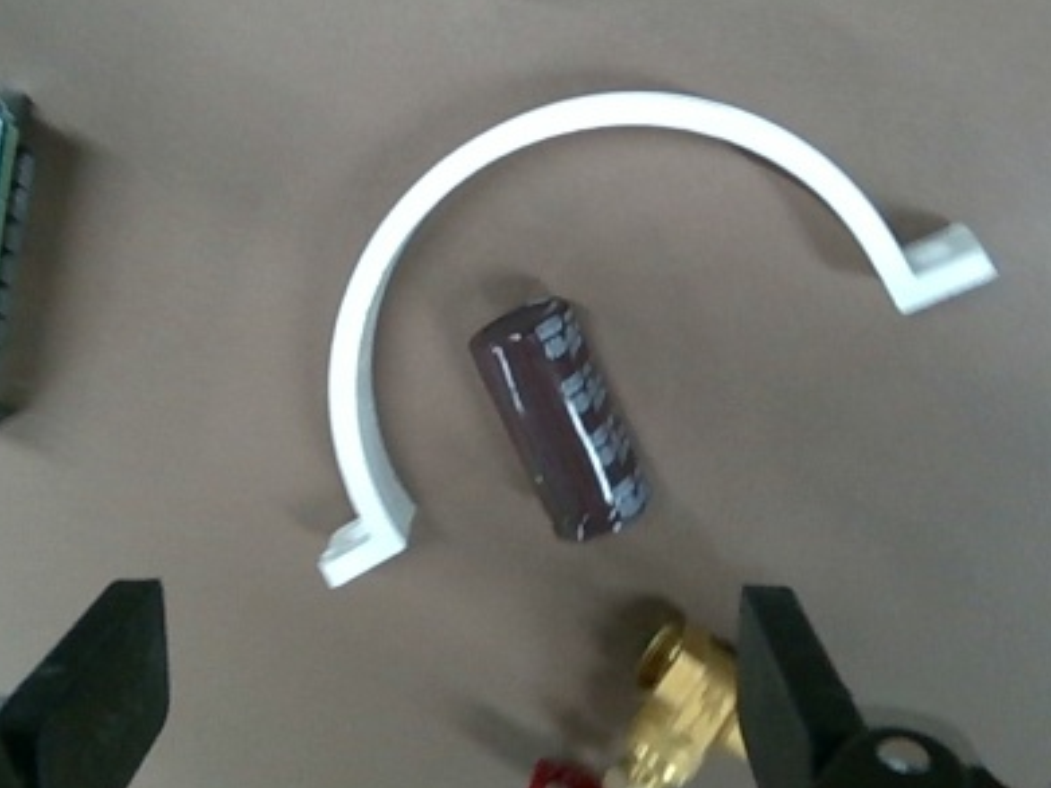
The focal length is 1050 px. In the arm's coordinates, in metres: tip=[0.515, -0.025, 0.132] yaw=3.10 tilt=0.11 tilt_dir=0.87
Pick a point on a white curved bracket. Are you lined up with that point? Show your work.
White curved bracket: at (928, 270)
Where the gripper would land: (507, 412)
Offset right in the image ≈ 0.107 m
Offset up in the image ≈ 0.037 m
Image right, in the arm's axes = (cos(yaw), sin(yaw)) = (cos(3.10), sin(3.10)) = (-0.999, 0.042)
Image up, in the arm's axes = (-sin(yaw), cos(yaw)) = (-0.042, -0.999)
Move = offset right × image right + offset up × image up = 0.107 × (-0.999, 0.042) + 0.037 × (-0.042, -0.999) = (-0.108, -0.032) m
New position = tip + move = (0.515, -0.025) + (-0.108, -0.032) = (0.407, -0.057) m
Distance to move = √((-0.108)² + (-0.032)²) = 0.113 m
Lined up (within 0.02 m)? 0.113 ≥ 0.02, so no
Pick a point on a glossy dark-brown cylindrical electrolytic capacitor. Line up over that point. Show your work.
Glossy dark-brown cylindrical electrolytic capacitor: at (536, 361)
Where the gripper would land: (507, 412)
Offset right in the image ≈ 0.007 m
Offset up in the image ≈ 0.014 m
Image right, in the arm's axes = (cos(yaw), sin(yaw)) = (cos(3.10), sin(3.10)) = (-0.999, 0.042)
Image up, in the arm's axes = (-sin(yaw), cos(yaw)) = (-0.042, -0.999)
Move = offset right × image right + offset up × image up = 0.007 × (-0.999, 0.042) + 0.014 × (-0.042, -0.999) = (-0.008, -0.014) m
New position = tip + move = (0.515, -0.025) + (-0.008, -0.014) = (0.507, -0.039) m
Distance to move = √((-0.008)² + (-0.014)²) = 0.016 m
Already lined up (within 0.02 m)? 0.016 < 0.02, so yes
